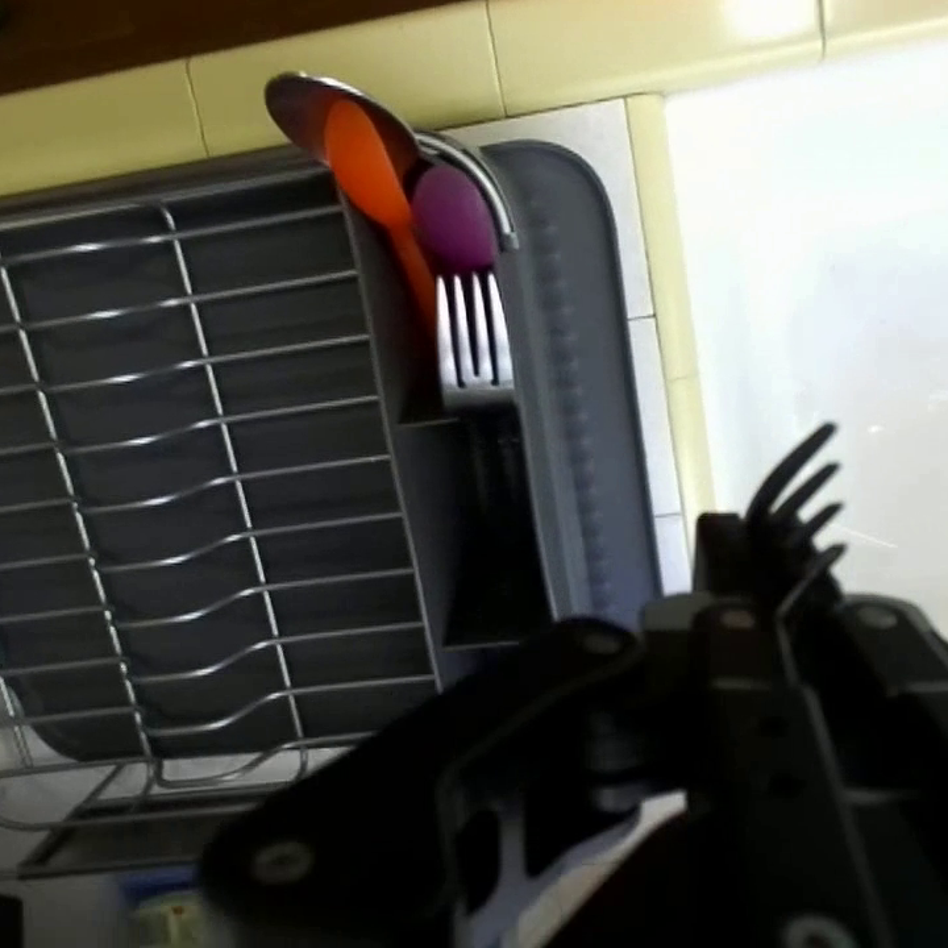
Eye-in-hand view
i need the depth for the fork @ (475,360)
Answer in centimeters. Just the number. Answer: 34.7
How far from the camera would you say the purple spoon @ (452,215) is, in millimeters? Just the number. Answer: 329
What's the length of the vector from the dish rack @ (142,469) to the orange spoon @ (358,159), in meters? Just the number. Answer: 0.252
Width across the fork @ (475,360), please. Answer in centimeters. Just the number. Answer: 2.6
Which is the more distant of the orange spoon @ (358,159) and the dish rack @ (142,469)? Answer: dish rack
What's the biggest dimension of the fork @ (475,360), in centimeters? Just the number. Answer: 4.8
